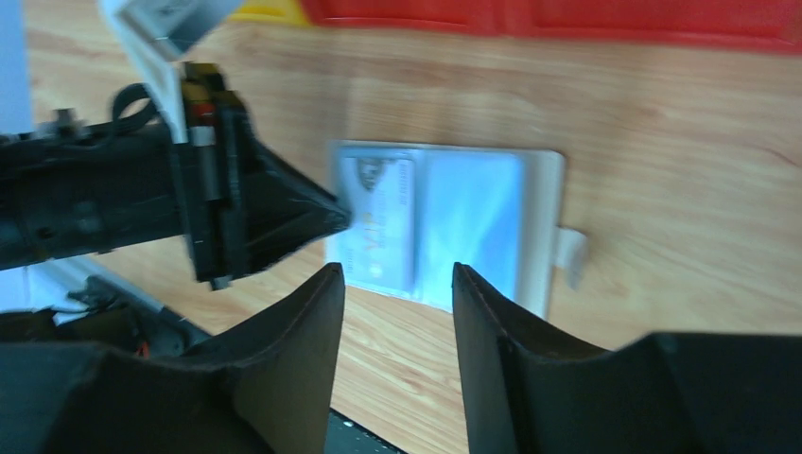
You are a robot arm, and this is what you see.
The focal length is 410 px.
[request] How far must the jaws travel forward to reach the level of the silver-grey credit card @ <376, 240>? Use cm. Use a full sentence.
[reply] The axial distance from the jaws to the silver-grey credit card @ <376, 240> is 8.7 cm.
